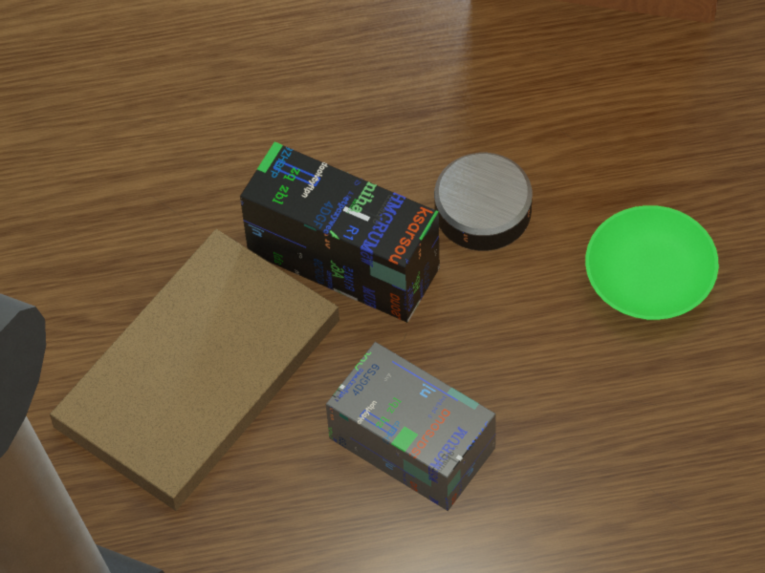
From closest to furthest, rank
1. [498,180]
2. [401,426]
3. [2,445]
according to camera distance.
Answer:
[2,445]
[401,426]
[498,180]

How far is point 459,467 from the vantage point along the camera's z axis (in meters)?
2.21

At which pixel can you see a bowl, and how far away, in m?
[651, 262], 2.357 m

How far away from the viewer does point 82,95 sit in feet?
8.09

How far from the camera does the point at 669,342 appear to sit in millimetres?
2321

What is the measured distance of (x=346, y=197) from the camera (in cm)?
229.1

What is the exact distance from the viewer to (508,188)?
2362 mm

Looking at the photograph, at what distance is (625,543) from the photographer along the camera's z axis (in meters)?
2.23

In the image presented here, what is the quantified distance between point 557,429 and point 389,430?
156mm

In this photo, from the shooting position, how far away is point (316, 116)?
244.8cm

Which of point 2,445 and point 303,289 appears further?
point 303,289

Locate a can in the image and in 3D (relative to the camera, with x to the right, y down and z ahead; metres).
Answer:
(483, 201), at (0.087, -0.073, 2.356)

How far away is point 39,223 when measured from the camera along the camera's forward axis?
2.40m

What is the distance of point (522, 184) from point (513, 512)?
300mm

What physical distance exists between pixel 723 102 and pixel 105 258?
1.867 ft

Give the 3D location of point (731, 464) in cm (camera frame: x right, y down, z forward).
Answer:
(29.0, 14.8, 226.1)

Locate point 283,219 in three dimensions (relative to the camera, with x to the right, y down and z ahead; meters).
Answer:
(-0.083, -0.057, 2.292)

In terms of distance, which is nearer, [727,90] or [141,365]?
[141,365]

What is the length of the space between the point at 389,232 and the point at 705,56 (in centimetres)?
38.3
